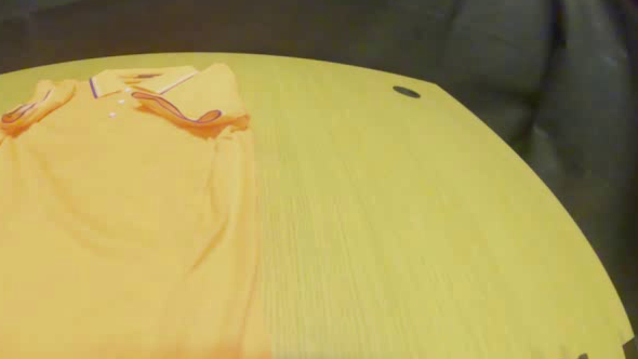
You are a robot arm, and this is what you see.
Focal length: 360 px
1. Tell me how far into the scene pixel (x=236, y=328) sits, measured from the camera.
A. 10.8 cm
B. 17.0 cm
B
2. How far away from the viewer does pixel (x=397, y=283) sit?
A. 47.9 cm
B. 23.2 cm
B
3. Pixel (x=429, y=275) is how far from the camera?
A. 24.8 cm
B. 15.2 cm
A
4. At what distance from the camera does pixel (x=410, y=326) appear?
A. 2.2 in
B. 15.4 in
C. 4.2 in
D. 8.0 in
D
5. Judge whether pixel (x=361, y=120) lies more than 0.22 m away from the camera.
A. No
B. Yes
B
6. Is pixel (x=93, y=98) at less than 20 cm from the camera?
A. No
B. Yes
A
